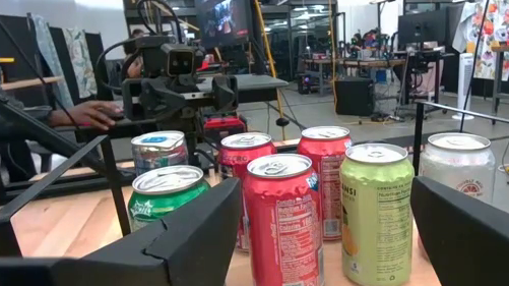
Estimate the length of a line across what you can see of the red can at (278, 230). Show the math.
Actual size ≈ 5.8 cm
Endpoints: (250, 233), (320, 228)
Size in the image = √((320 − 250)² + (233 − 228)²) = 70 px
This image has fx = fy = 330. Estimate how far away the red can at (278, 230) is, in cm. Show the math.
Depth = focal length × actual size ÷ size in the image = 330 × 5.8 ÷ 70 = 27.3 cm
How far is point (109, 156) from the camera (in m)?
0.370
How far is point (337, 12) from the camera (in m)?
5.313
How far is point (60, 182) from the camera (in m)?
0.696
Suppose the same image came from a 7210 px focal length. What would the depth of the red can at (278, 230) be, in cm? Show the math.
Depth = focal length × actual size ÷ size in the image = 7210 × 5.8 ÷ 70 = 597.4 cm
